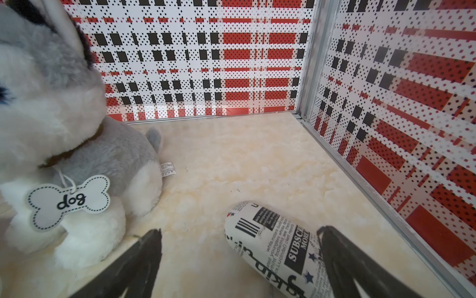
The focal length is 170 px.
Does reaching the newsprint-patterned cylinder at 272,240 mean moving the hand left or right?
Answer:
Right.
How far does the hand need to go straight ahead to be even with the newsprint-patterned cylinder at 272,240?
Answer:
Approximately 4.8cm.
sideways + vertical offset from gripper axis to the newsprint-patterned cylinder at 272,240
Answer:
3.2cm to the right, 6.5cm down.
